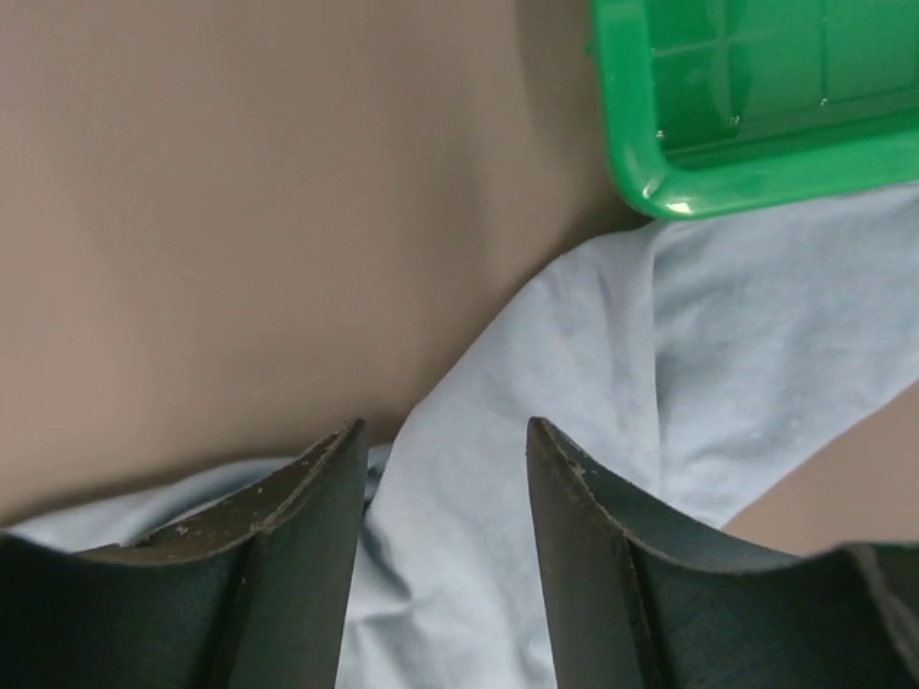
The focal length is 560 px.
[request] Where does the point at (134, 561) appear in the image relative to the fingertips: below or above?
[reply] Below.
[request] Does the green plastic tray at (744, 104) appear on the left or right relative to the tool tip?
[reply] Right.
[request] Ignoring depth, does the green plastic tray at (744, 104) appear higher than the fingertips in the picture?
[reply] Yes.
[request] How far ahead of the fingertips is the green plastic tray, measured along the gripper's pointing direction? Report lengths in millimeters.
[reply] 95 mm.
